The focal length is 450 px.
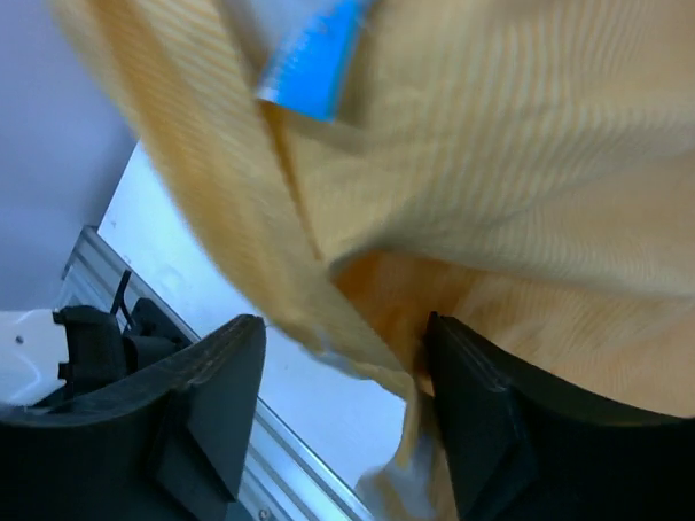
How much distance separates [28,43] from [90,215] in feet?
0.741

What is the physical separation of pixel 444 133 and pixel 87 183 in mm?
654

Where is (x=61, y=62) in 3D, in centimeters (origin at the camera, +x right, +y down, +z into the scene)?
(-34.5, -23.8, 53.7)

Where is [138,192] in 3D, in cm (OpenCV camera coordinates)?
(-27.5, -8.9, 58.9)

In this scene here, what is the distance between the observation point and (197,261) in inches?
19.51

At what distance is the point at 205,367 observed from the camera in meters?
0.100

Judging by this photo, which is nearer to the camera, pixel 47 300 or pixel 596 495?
pixel 596 495

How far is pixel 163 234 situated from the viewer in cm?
54.0

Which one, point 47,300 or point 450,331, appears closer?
point 450,331

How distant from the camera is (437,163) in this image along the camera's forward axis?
3.65 inches

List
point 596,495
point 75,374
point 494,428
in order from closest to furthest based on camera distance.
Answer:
point 596,495
point 494,428
point 75,374

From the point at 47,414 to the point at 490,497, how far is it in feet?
0.288

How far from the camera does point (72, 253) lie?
2.124 feet

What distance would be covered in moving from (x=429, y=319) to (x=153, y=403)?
0.079 meters

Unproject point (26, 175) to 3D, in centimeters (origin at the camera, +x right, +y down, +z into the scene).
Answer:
(-40.3, -10.8, 56.0)

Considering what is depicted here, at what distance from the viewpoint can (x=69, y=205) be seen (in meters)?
0.614

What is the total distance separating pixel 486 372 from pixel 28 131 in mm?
637

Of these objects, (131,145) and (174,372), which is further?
(131,145)

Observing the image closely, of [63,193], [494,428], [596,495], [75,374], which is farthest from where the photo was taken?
[63,193]

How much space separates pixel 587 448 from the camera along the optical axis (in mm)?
62

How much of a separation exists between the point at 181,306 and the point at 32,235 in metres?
0.273

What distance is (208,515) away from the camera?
0.108 m

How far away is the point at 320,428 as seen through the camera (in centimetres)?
37.9
